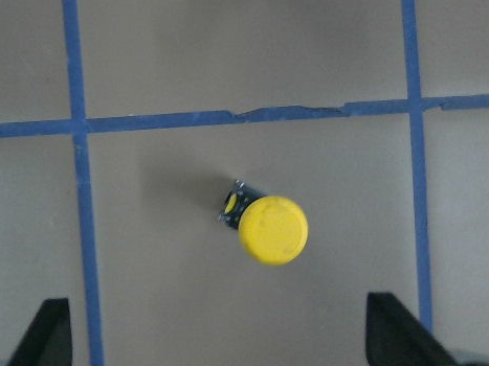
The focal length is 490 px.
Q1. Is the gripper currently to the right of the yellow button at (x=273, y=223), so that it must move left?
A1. no

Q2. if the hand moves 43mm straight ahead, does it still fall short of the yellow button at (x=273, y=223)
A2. yes

